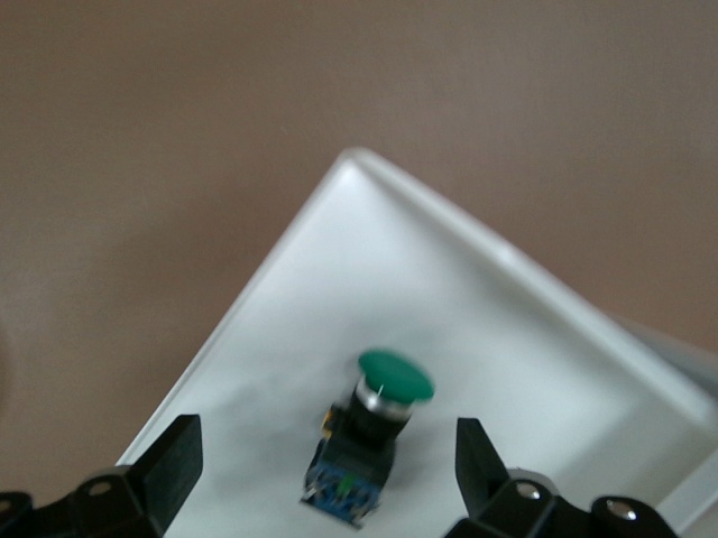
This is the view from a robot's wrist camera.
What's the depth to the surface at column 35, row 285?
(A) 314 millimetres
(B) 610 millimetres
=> A
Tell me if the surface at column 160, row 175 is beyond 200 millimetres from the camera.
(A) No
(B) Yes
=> B
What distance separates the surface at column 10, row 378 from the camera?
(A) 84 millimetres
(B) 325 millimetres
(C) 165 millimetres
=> B
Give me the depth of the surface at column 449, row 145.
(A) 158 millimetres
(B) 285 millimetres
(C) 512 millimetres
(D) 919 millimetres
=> B
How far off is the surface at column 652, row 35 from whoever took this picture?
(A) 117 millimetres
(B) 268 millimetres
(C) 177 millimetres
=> B
